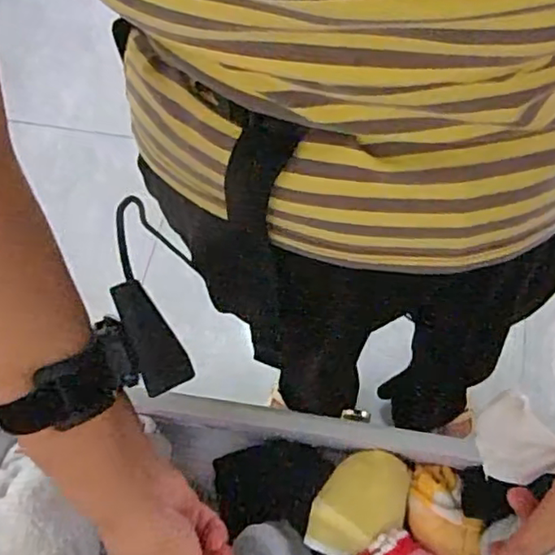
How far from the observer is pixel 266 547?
0.448m

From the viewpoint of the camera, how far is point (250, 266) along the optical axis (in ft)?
1.731

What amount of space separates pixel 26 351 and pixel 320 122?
18.3 centimetres

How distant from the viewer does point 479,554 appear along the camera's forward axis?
1.483 feet

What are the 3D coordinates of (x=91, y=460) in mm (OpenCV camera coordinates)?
(-95, 97, 345)

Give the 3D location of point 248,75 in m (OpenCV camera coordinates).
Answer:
(-0.010, -0.090, 0.262)

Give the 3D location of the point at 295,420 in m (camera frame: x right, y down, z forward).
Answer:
(0.023, 0.124, 0.535)

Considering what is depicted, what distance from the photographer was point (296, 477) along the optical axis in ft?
1.672

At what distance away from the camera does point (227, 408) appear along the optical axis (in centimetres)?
54.7

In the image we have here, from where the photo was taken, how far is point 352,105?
27.2 cm

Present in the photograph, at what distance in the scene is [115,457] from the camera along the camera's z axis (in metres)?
0.353

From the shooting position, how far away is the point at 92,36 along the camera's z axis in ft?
1.892

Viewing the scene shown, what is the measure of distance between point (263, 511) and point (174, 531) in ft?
0.460

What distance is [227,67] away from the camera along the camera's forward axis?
0.265 meters

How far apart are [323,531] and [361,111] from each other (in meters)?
0.315

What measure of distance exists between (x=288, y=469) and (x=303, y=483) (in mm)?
18
